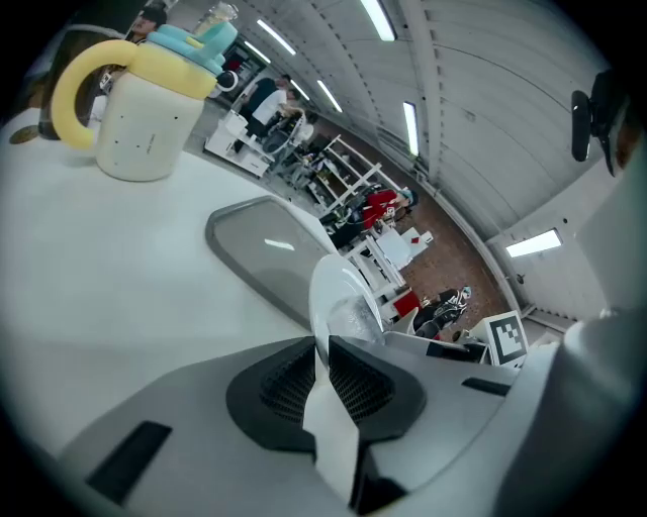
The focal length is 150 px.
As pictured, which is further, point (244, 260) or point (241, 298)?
point (244, 260)

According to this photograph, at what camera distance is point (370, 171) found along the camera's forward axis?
3.513 m

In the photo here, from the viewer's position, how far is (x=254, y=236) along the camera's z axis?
0.213m

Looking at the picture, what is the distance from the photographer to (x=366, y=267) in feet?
5.971

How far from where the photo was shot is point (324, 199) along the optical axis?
165.48 inches

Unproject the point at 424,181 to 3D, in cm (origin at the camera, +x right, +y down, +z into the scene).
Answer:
(239.4, -185.4, 300.9)

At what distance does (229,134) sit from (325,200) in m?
2.954

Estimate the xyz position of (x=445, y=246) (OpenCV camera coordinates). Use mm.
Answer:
(2880, -287, 3037)

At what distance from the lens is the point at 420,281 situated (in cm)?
323.4

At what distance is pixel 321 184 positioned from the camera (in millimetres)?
4208

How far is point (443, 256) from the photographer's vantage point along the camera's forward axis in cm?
304.3

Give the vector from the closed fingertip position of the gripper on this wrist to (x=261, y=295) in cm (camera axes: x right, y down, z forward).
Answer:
(-7.6, -1.3, 4.9)

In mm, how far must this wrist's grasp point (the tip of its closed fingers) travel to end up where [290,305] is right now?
90

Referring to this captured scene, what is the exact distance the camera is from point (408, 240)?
318.2cm

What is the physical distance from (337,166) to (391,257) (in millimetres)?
3614

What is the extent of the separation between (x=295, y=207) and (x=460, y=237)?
4.117 metres

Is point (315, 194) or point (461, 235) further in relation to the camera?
point (315, 194)

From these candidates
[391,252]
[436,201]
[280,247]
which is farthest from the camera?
[436,201]

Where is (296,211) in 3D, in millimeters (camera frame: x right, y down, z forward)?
(-82, -148, 457)

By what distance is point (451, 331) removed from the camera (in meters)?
2.675

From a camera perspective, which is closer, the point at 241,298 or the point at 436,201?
the point at 241,298

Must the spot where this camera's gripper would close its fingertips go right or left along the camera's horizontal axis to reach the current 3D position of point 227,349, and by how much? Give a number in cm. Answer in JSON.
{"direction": "left", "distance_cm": 8.1}

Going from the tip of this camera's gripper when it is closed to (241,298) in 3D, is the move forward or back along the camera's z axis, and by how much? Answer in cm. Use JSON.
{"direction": "forward", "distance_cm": 2.6}

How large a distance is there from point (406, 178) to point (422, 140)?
1.334m

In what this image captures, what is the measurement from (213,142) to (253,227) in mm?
2474

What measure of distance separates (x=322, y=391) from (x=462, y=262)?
421.7 cm

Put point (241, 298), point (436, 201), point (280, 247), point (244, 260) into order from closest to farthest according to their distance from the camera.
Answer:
point (241, 298)
point (244, 260)
point (280, 247)
point (436, 201)
